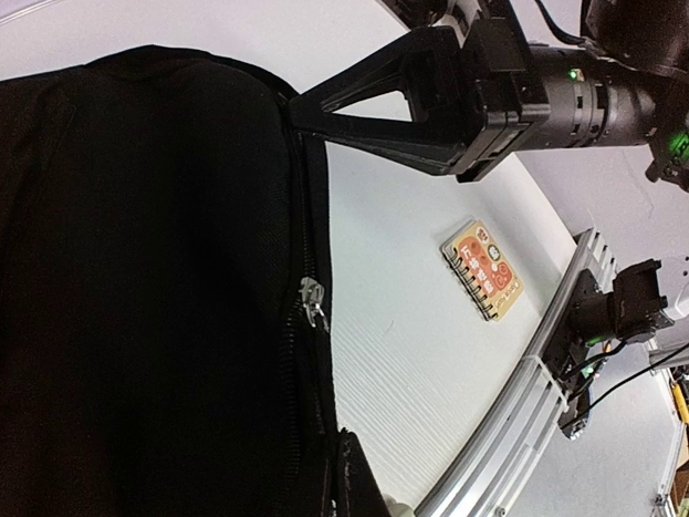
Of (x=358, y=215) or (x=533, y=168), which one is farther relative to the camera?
(x=533, y=168)

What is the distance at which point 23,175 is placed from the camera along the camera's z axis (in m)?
0.167

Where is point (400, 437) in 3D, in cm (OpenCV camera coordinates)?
(5.2, 16.3, 31.5)

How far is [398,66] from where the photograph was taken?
161 millimetres

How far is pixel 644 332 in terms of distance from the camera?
338 mm

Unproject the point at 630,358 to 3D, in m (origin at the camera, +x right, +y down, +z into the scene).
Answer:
(0.503, 0.176, 0.515)

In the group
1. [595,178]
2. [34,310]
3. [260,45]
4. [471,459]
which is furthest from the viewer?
[595,178]

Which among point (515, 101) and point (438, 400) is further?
point (438, 400)

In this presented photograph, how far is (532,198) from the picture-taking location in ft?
1.724

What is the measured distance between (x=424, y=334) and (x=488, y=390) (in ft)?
0.343

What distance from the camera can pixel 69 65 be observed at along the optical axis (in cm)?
29.1

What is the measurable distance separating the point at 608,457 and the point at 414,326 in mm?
411

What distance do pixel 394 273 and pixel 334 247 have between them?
0.217 feet

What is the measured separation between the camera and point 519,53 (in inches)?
4.78

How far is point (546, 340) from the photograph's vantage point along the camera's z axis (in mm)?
423

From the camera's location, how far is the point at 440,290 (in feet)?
1.275

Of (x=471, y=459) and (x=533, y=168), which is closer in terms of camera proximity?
(x=471, y=459)

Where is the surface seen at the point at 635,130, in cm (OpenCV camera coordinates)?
(15.8, -6.9, 15.4)

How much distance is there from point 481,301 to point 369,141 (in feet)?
0.955

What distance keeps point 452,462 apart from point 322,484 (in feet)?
1.059

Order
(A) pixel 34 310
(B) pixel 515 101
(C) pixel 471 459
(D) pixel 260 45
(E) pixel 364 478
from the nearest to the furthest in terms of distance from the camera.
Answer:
(E) pixel 364 478 < (B) pixel 515 101 < (A) pixel 34 310 < (C) pixel 471 459 < (D) pixel 260 45

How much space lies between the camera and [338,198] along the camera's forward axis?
37.4cm

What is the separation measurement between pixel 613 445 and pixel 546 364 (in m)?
0.229
